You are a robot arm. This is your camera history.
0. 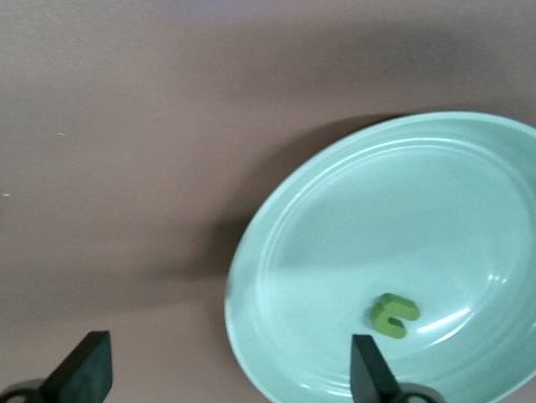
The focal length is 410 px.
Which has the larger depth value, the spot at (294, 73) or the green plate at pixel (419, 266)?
the green plate at pixel (419, 266)
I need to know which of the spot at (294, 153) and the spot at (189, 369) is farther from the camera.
the spot at (189, 369)
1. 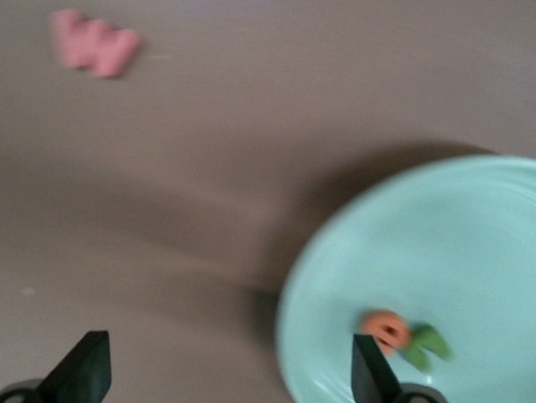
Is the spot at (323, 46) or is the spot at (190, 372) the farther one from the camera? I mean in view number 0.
the spot at (190, 372)
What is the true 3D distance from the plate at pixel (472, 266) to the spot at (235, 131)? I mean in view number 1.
15.1 centimetres
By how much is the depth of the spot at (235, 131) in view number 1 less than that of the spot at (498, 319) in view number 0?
3.6 centimetres
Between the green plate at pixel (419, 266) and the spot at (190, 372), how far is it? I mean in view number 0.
15.1 centimetres
